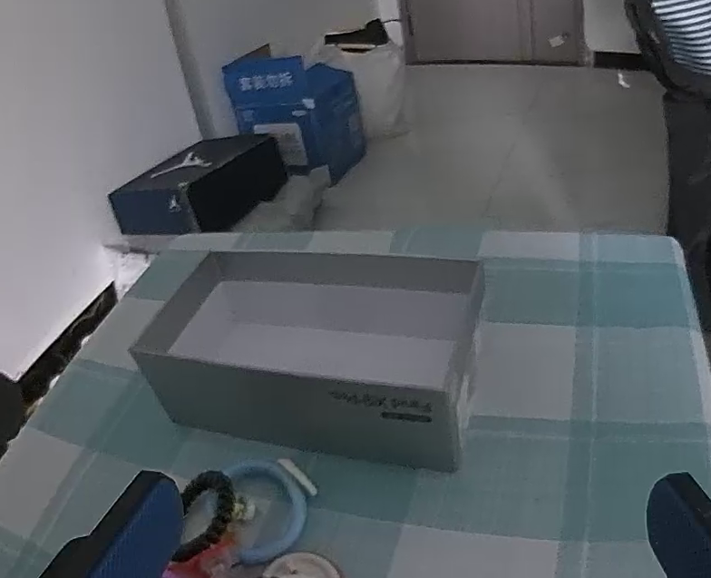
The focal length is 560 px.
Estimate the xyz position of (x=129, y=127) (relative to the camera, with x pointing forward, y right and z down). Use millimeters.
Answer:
(1202, -537, -378)

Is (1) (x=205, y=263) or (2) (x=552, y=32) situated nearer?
(1) (x=205, y=263)

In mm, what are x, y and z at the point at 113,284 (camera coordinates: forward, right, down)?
(1175, -544, -14)

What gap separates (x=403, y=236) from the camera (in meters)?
0.442

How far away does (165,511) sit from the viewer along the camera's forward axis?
98 mm

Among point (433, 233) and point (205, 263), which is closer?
point (205, 263)

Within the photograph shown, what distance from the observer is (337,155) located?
5.060ft

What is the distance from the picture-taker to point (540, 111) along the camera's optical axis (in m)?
1.783

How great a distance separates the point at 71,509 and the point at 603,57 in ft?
8.172

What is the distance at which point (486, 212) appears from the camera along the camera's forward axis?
1.287 meters

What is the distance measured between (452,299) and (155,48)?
1.225m

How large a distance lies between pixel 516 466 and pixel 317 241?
26.2cm

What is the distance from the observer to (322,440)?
28.3 centimetres

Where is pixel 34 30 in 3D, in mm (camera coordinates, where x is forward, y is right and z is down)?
(920, -671, -527)

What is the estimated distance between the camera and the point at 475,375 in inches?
12.12

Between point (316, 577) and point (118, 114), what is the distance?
120.4 cm

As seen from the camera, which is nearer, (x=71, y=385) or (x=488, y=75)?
(x=71, y=385)

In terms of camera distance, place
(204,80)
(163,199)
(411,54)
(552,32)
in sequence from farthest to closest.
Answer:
(411,54), (552,32), (204,80), (163,199)

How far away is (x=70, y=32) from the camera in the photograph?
1001 millimetres

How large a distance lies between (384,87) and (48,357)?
3.907ft

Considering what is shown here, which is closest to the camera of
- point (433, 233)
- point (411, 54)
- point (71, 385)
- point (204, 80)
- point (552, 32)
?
point (71, 385)

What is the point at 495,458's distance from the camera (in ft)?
0.871

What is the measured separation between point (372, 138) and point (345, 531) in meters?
1.588
